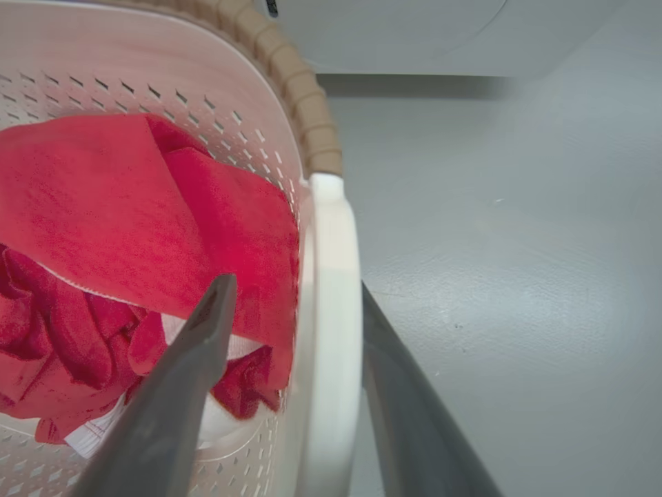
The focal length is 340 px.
the surface at 7,342 distance from viewpoint	5.5 inches
the surface at 374,127 distance to camera	9.8 inches
front-most of the surface at 522,435, the surface at 88,318	The surface at 88,318
the surface at 648,42 depth estimate	9.6 inches
the surface at 571,172 depth from viewpoint	9.1 inches
the surface at 522,435–the surface at 571,172 distance	6.6 inches
